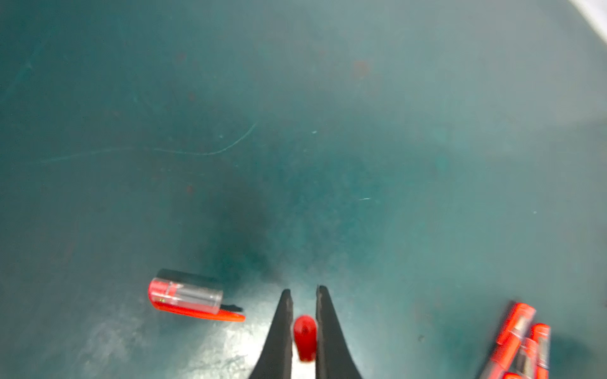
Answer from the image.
Q1. Is the cap at (305,338) or pixel (386,289) the nearer one?
[A] the cap at (305,338)
[B] pixel (386,289)
A1. A

Q2. Could you estimate how far pixel (506,211) is from the camera?
[A] 21 centimetres
[B] 33 centimetres
A2. A

Q3. Camera-to-pixel (461,193) range?
[A] 136 centimetres
[B] 19 centimetres
[C] 37 centimetres
[D] 71 centimetres
A3. B

